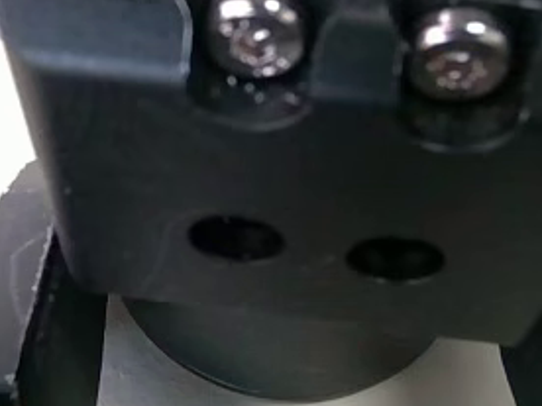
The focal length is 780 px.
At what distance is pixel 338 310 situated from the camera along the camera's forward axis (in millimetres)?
62

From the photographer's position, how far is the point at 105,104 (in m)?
0.047

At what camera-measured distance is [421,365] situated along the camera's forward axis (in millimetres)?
99

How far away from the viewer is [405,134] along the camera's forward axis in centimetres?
4.8

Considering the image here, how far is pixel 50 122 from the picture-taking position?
0.156ft

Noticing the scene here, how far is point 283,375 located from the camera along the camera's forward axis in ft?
0.294

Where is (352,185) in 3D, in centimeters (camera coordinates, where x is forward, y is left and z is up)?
(5.1, -0.5, 0.1)

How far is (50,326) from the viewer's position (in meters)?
0.065

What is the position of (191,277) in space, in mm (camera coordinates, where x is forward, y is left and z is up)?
(59, 6, -6)

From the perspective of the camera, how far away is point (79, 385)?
0.074 meters

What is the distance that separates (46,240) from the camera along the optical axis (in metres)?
0.069

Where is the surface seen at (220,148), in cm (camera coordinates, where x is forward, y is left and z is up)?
(4.9, 0.3, 0.4)
